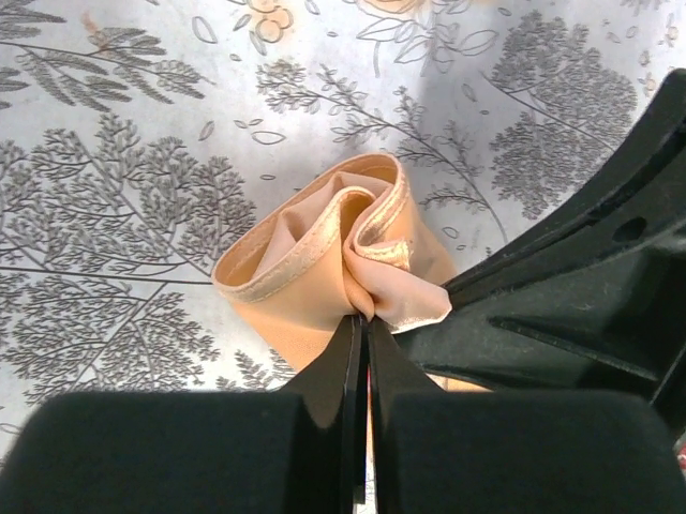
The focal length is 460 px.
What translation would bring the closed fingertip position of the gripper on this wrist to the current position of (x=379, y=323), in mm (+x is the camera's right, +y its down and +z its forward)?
(3, -1, -17)

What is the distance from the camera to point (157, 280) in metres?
0.16

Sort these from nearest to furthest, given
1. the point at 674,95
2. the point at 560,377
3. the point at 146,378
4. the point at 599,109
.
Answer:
the point at 674,95
the point at 560,377
the point at 146,378
the point at 599,109

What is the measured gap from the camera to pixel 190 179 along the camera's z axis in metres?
0.16

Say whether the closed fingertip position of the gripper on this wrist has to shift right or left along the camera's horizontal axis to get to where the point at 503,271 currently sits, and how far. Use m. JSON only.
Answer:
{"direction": "right", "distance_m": 0.040}

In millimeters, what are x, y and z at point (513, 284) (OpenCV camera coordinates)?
(48, 8, 127)

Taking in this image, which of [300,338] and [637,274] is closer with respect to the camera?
[637,274]

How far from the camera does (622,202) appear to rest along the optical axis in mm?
122

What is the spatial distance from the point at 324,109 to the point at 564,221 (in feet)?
0.31

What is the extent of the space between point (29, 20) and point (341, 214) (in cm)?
10.5

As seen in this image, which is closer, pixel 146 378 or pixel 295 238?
pixel 295 238

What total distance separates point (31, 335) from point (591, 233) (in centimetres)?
17.3

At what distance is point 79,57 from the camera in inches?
5.64

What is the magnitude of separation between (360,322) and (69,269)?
0.316 feet

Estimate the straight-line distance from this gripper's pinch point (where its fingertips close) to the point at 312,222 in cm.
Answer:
3.6

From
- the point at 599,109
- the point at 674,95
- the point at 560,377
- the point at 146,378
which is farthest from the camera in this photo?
the point at 599,109

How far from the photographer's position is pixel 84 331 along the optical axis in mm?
158

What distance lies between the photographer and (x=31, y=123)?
14.3 cm

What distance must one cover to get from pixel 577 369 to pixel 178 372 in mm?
138

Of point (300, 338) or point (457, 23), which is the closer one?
point (300, 338)

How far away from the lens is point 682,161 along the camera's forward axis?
0.11 m

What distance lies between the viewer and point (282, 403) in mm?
36

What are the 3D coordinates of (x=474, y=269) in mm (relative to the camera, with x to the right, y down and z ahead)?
(41, 4, 142)

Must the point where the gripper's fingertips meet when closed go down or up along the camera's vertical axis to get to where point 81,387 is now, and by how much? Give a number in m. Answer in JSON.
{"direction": "down", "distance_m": 0.024}

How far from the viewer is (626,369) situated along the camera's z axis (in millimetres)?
124

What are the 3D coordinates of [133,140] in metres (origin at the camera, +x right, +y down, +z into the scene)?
(-0.067, -0.037, 0.153)
